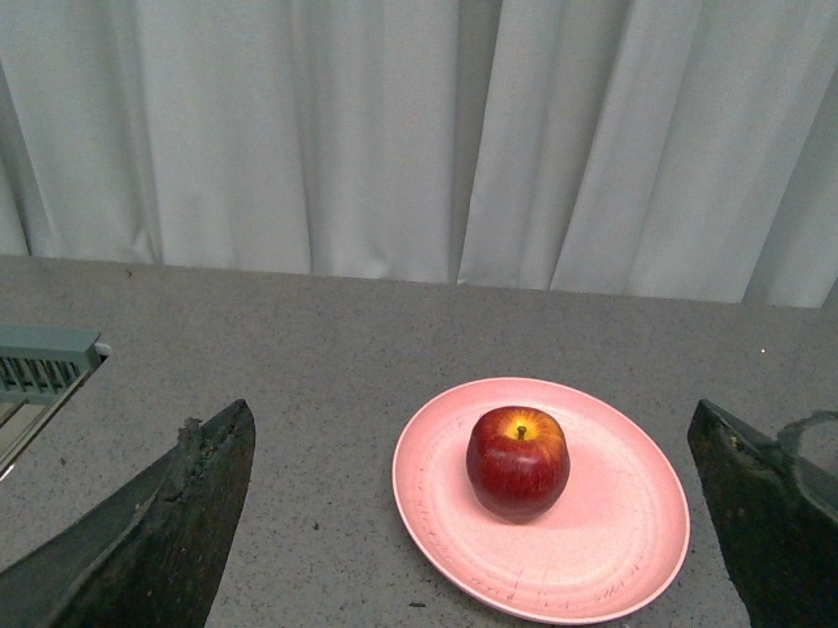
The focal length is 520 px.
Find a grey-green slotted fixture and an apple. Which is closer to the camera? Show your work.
Grey-green slotted fixture: pixel (41, 361), depth ≈ 56.2 cm
Apple: pixel (519, 461), depth ≈ 35.9 cm
Comparison: 35.9 < 56.2
Answer: apple
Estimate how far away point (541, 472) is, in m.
0.358
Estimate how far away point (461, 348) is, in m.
0.595
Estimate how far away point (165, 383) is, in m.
0.519
